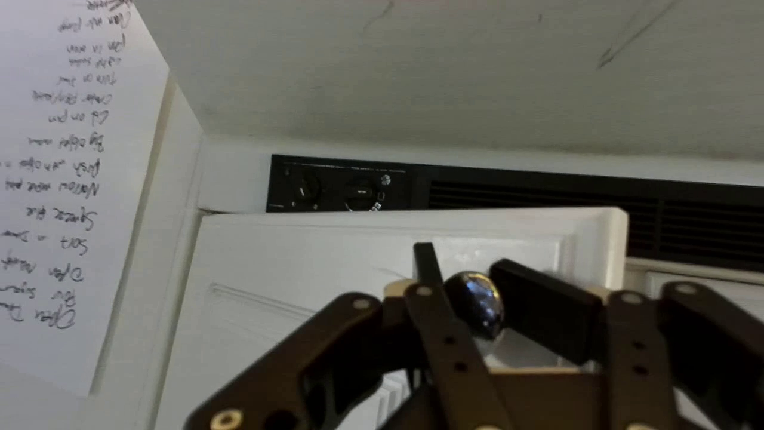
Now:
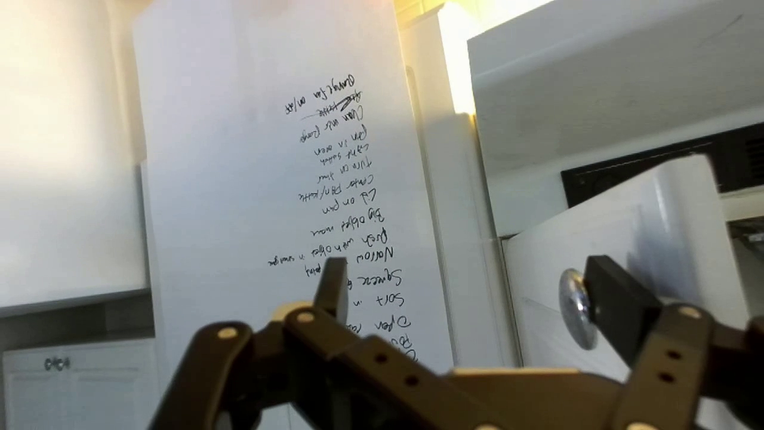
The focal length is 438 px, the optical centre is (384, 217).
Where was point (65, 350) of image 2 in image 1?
out of view
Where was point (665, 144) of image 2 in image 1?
[368, 159]
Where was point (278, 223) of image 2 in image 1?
[0, 117]
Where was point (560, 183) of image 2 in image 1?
[269, 166]
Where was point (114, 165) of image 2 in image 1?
out of view
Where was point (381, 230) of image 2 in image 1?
[95, 161]
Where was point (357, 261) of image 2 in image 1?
[59, 189]
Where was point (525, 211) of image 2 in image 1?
[229, 187]
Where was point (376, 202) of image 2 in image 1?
[103, 127]
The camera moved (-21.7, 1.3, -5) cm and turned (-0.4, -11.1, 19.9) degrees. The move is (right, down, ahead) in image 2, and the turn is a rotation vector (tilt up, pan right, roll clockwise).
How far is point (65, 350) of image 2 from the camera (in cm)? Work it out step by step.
Match in image 1: out of view, so can't triangulate
Depth by eye ≈ 111.8 cm
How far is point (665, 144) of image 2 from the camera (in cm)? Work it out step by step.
Match in image 1: (368, 159)
Lens distortion: small
Without the rotation = (368, 159) rotated by (0.4, 11.1, -19.9) degrees = (432, 150)
Shift in x = 432 - 665 = -233 px
Pixels from centre = 432 - 384 = 48 px
Depth = (focal length * move right - pixels from centre * move ahead) / shift = (438 * (-21.7) - 48 * (-5)) / (-233) = (-9504.6 - (-240)) / (-233) = -9264.6 / (-233) = 39.8 cm
